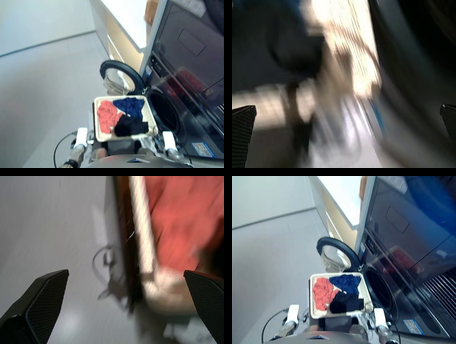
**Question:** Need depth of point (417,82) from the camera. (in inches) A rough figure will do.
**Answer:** I'd estimate 12 in.

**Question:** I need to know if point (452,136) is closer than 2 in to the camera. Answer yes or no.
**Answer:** No.

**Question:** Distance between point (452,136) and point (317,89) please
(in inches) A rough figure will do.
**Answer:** My estimate is 8 in.

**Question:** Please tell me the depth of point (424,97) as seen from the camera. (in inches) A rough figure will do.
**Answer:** Point (424,97) sits about 11 in away.

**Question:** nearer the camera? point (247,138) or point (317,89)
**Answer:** Point (247,138).

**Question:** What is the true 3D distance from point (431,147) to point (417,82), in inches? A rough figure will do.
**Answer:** It comes to 3 in.

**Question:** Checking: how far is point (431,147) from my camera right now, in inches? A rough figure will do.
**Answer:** Depth: 12 in.

